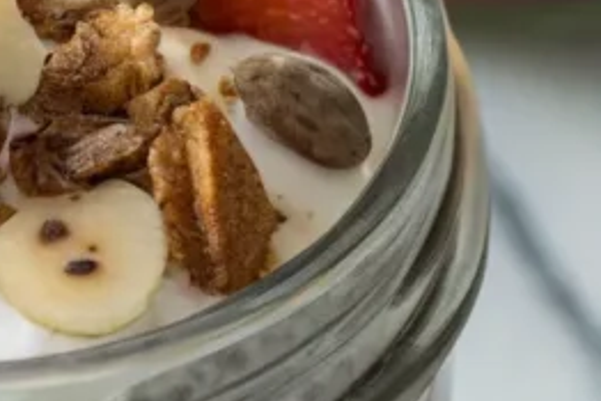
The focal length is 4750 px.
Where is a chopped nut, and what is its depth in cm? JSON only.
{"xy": [212, 198], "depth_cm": 36.1}
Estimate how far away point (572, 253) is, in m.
0.522
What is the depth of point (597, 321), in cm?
51.2
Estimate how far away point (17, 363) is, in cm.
35.2
